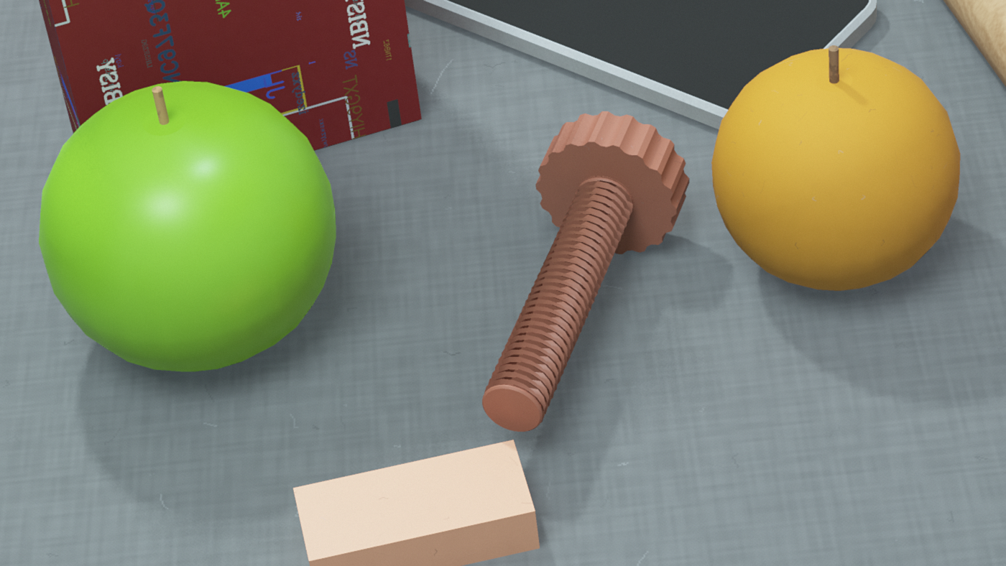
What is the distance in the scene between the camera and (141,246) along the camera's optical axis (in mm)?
665

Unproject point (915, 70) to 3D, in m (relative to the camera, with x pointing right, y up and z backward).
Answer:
(0.116, 0.060, -0.776)

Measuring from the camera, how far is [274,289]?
677mm

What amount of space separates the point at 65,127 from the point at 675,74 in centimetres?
17.6

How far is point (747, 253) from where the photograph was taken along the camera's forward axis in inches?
27.61

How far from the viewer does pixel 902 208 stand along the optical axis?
0.677m

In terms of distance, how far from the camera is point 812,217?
67.6 centimetres

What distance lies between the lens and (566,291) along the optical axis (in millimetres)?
684

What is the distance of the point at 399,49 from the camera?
76.1 cm

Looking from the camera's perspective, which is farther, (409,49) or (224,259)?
(409,49)

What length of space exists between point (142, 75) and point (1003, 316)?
236 mm

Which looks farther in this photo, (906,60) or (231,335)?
(906,60)

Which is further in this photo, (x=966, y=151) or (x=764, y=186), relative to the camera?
(x=966, y=151)

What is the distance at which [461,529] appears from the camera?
646 millimetres

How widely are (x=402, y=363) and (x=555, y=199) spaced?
0.061 meters

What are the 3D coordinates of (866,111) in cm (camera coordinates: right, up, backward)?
(8.9, 4.2, -67.6)

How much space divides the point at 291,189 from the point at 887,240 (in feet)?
0.486
